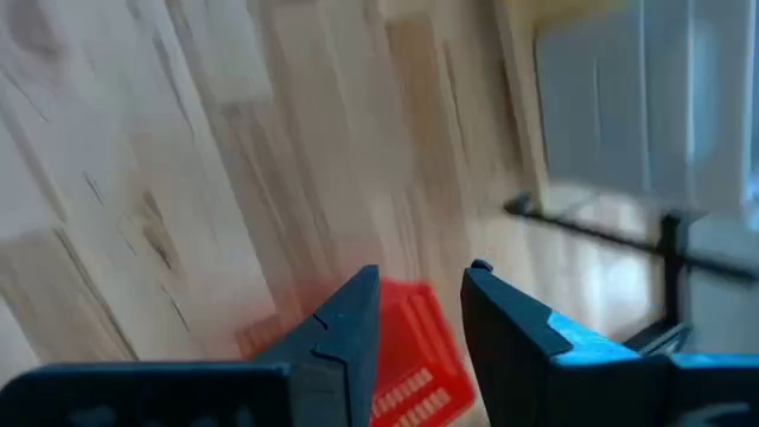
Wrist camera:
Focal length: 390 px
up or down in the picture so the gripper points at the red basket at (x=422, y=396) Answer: down
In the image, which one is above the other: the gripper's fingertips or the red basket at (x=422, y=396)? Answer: the gripper's fingertips
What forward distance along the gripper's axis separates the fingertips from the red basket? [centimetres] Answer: 13.4
